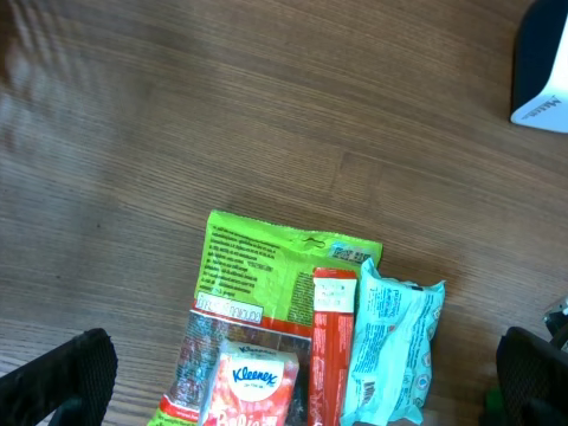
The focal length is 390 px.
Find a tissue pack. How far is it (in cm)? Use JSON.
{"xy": [251, 379], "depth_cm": 24.1}
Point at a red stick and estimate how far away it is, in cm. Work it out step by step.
Pixel: (331, 337)
Endpoints: (311, 346), (350, 347)
Size in pixels = sqrt((350 - 311)**2 + (347 - 346)**2) = 39 px
True size ~ 2.9 cm
Depth = focal length * true size / size in pixels = 390 * 2.9 / 39 = 29.0 cm
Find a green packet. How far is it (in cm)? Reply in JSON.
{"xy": [272, 256], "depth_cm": 28.8}
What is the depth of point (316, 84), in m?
0.33
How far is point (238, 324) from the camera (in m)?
0.27
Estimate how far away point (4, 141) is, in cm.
27.3
